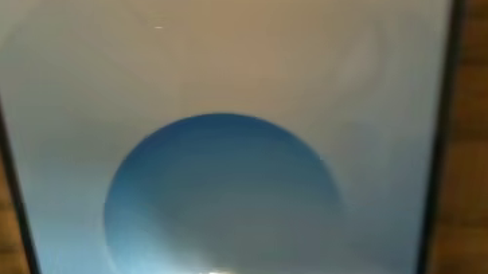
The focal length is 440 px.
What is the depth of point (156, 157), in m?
0.082
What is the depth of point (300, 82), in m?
0.076
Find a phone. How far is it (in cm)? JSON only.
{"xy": [217, 78], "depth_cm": 7.6}
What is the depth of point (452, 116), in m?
0.078
